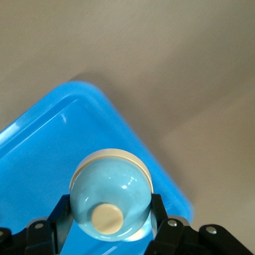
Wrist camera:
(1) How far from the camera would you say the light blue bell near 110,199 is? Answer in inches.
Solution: I'd say 4.8 inches.
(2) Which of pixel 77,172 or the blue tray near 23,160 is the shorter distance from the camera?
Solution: Pretty sure it's pixel 77,172.
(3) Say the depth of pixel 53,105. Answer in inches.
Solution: Depth: 8.2 inches.
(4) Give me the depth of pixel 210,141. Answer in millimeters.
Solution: The camera is 297 millimeters from pixel 210,141.
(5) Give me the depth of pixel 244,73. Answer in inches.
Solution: Close to 10.8 inches.
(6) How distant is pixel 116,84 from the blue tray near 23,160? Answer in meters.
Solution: It's about 0.150 meters.
